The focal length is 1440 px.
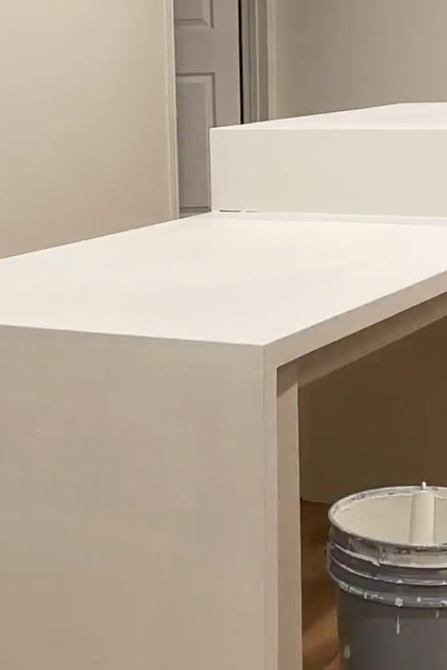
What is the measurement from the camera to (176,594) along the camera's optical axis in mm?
1804

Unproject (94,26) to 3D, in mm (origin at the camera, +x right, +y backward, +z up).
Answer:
(-424, -4781, 1009)

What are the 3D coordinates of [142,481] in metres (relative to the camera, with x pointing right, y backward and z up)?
(-0.10, -1.81, -0.18)

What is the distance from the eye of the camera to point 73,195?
4.71 metres

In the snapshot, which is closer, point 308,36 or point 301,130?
point 301,130

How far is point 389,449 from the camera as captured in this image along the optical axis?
311 centimetres

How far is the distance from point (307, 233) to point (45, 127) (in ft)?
6.58

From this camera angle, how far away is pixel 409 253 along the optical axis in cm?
244

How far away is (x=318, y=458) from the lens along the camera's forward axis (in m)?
3.22

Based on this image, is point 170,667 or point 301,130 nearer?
point 170,667

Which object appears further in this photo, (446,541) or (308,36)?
(308,36)

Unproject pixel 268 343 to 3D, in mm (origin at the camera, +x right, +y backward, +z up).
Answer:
(53, -1716, -10)

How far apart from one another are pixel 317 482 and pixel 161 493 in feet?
4.83

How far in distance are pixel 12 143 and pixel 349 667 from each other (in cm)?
267

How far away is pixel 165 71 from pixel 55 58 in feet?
2.25

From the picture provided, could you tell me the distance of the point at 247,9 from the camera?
594 cm

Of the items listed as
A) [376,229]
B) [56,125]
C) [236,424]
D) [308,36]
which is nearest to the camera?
[236,424]

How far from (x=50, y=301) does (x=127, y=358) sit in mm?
284

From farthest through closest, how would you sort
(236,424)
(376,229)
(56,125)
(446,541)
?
(56,125) > (376,229) > (446,541) > (236,424)

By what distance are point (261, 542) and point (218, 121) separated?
4329 mm

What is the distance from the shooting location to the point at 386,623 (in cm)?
201

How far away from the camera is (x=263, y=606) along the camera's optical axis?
175 cm

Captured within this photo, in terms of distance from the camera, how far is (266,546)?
174 centimetres
